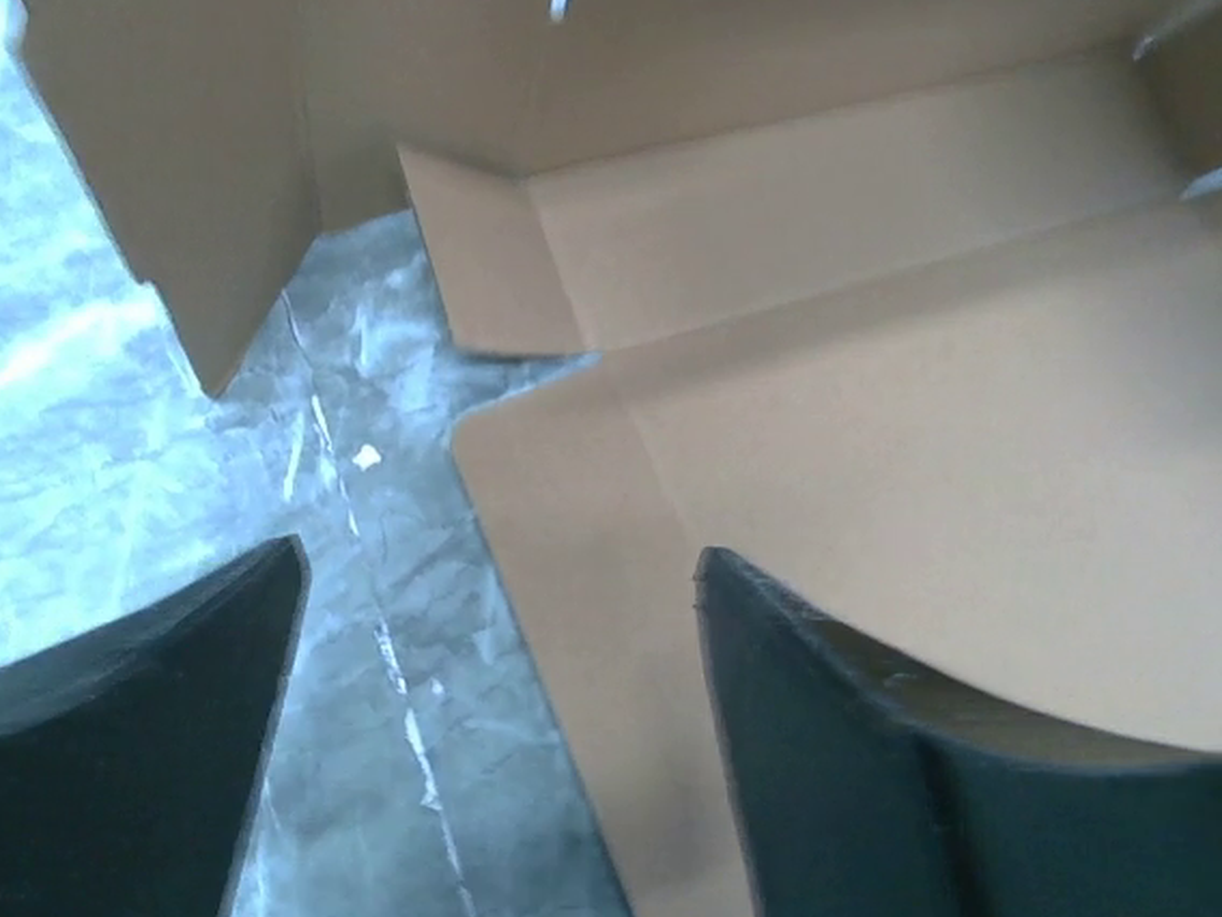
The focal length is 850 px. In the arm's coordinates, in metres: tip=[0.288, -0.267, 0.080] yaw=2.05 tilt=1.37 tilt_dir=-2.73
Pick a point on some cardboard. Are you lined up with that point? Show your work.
Cardboard: at (846, 194)
Where the gripper would land if it went straight down: (435, 650)
Error right in the image ≈ 0.120 m
Error up in the image ≈ 0.152 m
Image right, in the arm's axes = (cos(yaw), sin(yaw)) = (cos(2.05), sin(2.05)) = (-0.461, 0.887)
Image up, in the arm's axes = (-sin(yaw), cos(yaw)) = (-0.887, -0.461)
Move = error right × image right + error up × image up = 0.120 × (-0.461, 0.887) + 0.152 × (-0.887, -0.461) = (-0.190, 0.036) m
New position = tip + move = (0.288, -0.267) + (-0.190, 0.036) = (0.098, -0.231) m
Length of the move = √((-0.190)² + 0.036²) = 0.193 m
Lined up (within 0.02 m)? 0.193 ≥ 0.02, so no
